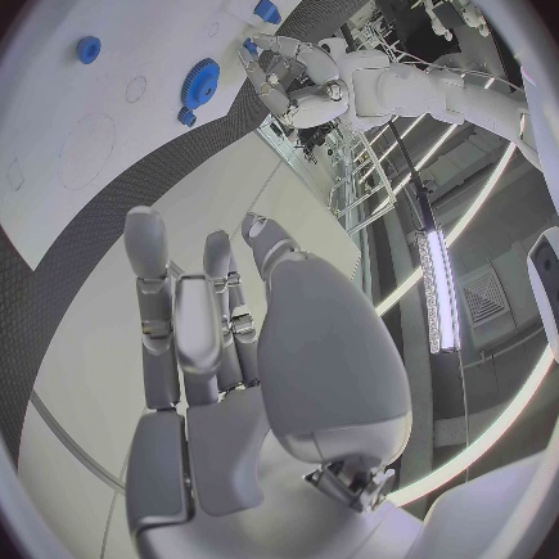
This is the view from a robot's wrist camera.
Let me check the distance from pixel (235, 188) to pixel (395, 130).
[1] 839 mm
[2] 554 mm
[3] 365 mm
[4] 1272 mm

[1] 839 mm

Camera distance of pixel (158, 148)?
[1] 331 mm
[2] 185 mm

[2] 185 mm

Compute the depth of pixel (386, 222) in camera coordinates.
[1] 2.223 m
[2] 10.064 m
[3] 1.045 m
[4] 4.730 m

[1] 2.223 m

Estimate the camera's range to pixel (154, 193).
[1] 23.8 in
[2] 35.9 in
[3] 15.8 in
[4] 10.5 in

[4] 10.5 in

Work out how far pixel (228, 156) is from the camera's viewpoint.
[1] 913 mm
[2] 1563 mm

[1] 913 mm

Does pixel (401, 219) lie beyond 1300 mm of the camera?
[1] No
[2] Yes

[2] Yes

